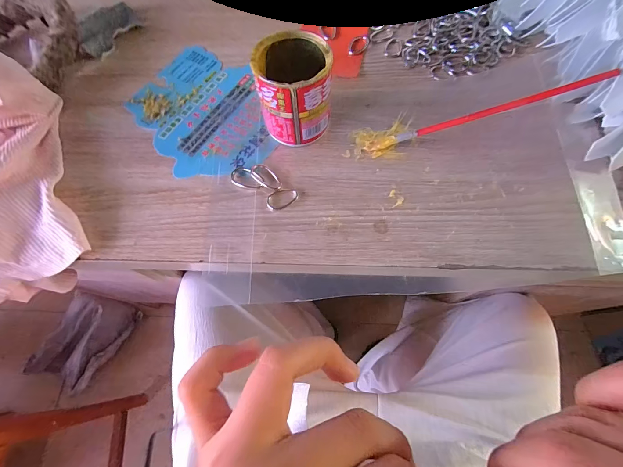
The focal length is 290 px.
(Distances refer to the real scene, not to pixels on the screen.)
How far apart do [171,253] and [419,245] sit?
208 millimetres

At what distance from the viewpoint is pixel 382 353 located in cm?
69.2

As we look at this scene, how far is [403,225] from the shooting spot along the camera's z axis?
0.829 ft

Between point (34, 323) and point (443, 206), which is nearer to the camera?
point (443, 206)

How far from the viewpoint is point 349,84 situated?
31.2 cm

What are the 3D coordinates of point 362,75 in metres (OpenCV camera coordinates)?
(0.055, -0.171, 0.317)

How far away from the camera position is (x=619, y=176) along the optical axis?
26.6cm

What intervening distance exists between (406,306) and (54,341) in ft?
3.400

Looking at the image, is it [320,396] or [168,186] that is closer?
[168,186]

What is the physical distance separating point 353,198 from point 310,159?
0.058 metres

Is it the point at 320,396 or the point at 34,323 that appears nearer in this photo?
the point at 320,396

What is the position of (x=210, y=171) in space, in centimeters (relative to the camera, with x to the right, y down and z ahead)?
(-9.6, -5.9, 27.9)

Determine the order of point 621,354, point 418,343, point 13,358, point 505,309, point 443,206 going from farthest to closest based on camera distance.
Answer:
1. point 13,358
2. point 621,354
3. point 418,343
4. point 505,309
5. point 443,206

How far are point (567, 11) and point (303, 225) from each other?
32.1cm

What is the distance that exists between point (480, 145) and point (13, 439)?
2.706ft

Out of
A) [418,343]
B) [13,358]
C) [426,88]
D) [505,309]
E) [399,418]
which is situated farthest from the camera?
[13,358]

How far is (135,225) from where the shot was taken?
25.9cm

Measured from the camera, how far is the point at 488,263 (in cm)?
24.1

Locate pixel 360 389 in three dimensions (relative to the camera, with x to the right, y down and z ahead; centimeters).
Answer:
(11.6, 37.2, 70.1)

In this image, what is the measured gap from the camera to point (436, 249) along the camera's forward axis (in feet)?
0.804

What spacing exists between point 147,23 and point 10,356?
1.384m

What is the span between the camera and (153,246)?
25.1cm

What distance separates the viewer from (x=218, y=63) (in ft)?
1.094
